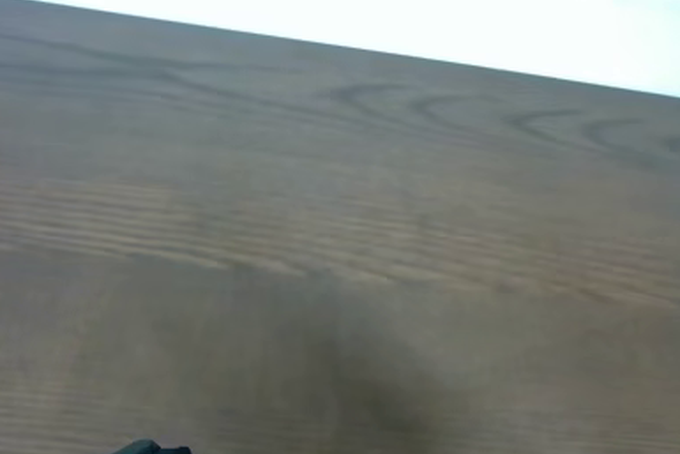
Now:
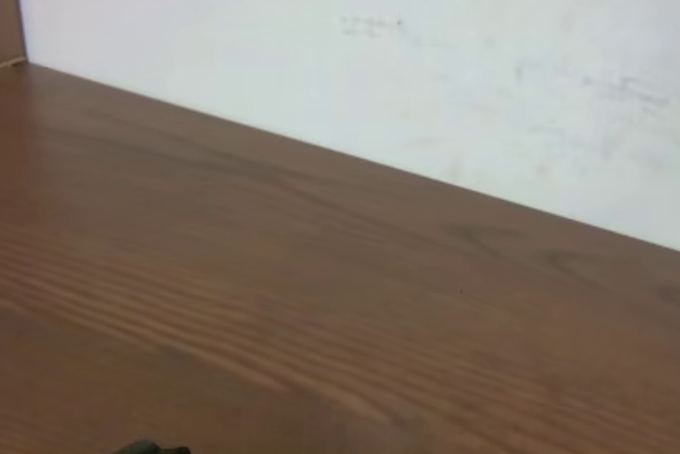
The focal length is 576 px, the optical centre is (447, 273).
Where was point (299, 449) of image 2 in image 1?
[249, 306]
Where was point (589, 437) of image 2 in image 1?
[446, 257]
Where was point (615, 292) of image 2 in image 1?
[472, 129]
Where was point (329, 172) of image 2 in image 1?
[212, 54]
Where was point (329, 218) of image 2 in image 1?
[224, 107]
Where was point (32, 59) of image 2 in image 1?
out of view
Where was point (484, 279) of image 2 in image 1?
[364, 141]
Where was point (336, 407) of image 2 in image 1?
[267, 272]
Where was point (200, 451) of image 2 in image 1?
[184, 321]
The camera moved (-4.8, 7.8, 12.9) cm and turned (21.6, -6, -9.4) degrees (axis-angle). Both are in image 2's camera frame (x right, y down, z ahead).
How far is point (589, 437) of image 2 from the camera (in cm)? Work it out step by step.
Match in image 1: (446, 257)
Lens distortion: small
With the camera's turn undone = (446, 257) rotated by (-21.6, 6, 9.4) degrees = (493, 488)
Shift in x = 493 − 589 = -96 px
Pixels from centre = 493 − 447 = 46 px
Depth = (focal length × move right − pixels from centre × move ahead) / shift = (576 × (-4.8) − 46 × 12.9) / (-96) = (-2764.8 − 593.4) / (-96) = -3358.2 / (-96) = 35.0 cm
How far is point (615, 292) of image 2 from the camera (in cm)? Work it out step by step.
Match in image 1: (472, 129)
Lens distortion: small
With the camera's turn undone = (472, 129) rotated by (-21.6, 6, 9.4) degrees = (537, 359)
Shift in x = 537 − 615 = -78 px
Pixels from centre = 537 − 447 = 90 px
Depth = (focal length × move right − pixels from centre × move ahead) / shift = (576 × (-4.8) − 90 × 12.9) / (-78) = (-2764.8 − 1161) / (-78) = -3925.8 / (-78) = 50.3 cm
